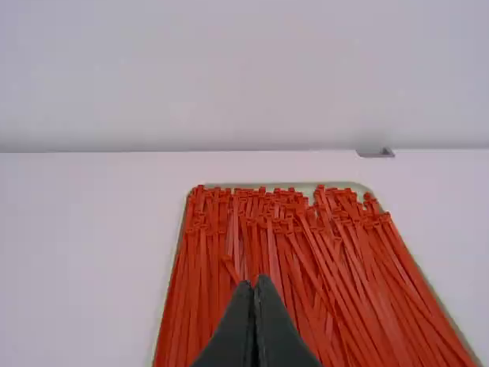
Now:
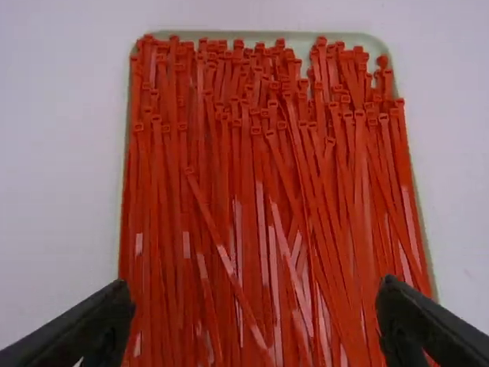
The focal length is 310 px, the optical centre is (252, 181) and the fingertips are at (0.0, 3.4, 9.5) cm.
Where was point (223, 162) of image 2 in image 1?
[253, 252]
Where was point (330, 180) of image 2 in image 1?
[343, 264]
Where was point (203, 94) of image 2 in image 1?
[238, 214]
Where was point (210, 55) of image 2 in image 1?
[242, 194]
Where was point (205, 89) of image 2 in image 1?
[239, 211]
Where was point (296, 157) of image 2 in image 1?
[312, 249]
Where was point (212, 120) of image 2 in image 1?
[244, 228]
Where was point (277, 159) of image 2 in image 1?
[297, 250]
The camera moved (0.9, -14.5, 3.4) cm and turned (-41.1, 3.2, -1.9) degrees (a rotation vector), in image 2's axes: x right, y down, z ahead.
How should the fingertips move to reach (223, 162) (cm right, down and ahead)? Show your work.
In image 1: (253, 252)
Lens distortion: small
Corrected for the turn = (253, 252) rotated by (41.1, -3.2, 1.9) degrees = (236, 14)
Disparity in y = 14 - 162 = -148 px
Pixels from centre = 14 - 181 = -167 px
Depth = (focal length * move down - pixels from centre * move ahead) / disparity = (310 * (-14.5) - (-167) * 3.4) / (-148) = (-4495 - (-567.8)) / (-148) = -3927.2 / (-148) = 26.5 cm
Right of the camera = (x - centre x) * depth / focal length = (223 - 252) * 26.5 / 310 = -2.5 cm
Down from the camera = (y - centre y) * depth / focal length = (162 - 181) * 26.5 / 310 = -1.6 cm
From the fingertips = (right, down, depth) - fingertips = (-2.5, -1.6, 26.5) - (0.0, 3.4, 9.5) = (-2.5, -5.0, 17.0) cm
Would the fingertips close on that exact spot? no
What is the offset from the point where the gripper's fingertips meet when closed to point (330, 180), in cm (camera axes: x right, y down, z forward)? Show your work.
In image 1: (343, 264)
Lens distortion: small
Corrected for the turn = (343, 264) rotated by (41.1, -3.2, 1.9) degrees = (331, 33)
Disparity in y = 33 - 180 = -147 px
Pixels from centre = 33 - 181 = -148 px
Depth = (focal length * move down - pixels from centre * move ahead) / disparity = (310 * (-14.5) - (-148) * 3.4) / (-147) = (-4495 - (-503.2)) / (-147) = -3991.8 / (-147) = 27.2 cm
Right of the camera = (x - centre x) * depth / focal length = (330 - 252) * 27.2 / 310 = 6.8 cm
Down from the camera = (y - centre y) * depth / focal length = (180 - 181) * 27.2 / 310 = -0.1 cm
From the fingertips = (right, down, depth) - fingertips = (6.8, -0.1, 27.2) - (0.0, 3.4, 9.5) = (6.8, -3.5, 17.7) cm
Would the fingertips close on that exact spot? no
